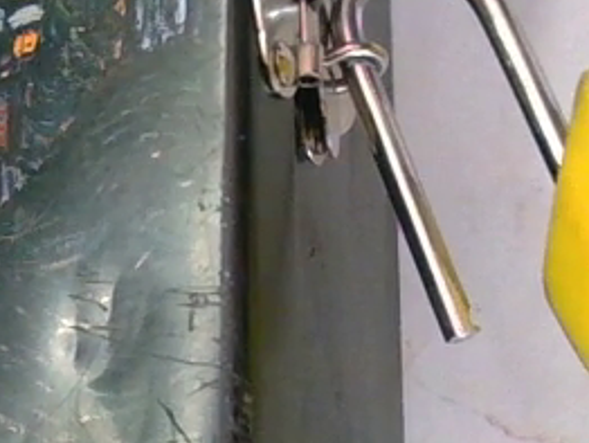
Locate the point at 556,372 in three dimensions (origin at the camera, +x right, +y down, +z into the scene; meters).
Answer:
(0.043, 0.025, 0.154)

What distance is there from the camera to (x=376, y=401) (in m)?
0.139

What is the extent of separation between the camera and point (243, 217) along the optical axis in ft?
0.299

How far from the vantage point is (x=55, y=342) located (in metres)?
0.092

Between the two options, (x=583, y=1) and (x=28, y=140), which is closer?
(x=28, y=140)

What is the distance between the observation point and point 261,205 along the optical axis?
0.310 ft

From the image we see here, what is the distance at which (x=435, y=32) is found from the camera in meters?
0.177

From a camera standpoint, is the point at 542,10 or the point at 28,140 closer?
the point at 28,140

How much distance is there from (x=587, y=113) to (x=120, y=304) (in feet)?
0.153

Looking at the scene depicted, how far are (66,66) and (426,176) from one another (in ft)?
0.284

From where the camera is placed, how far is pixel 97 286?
0.092 meters

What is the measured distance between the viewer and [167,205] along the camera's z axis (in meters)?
0.092

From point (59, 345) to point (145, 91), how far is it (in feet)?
0.094

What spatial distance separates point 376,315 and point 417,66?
0.181 ft

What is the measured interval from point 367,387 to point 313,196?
1.43 inches

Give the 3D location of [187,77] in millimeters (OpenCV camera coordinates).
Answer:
(-11, -15, 95)

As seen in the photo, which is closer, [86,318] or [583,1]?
[86,318]

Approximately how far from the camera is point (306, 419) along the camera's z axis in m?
0.103

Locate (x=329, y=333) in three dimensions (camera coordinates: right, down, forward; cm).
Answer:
(0.4, 1.5, 11.7)

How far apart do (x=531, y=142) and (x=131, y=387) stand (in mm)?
101

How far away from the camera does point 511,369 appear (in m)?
0.156
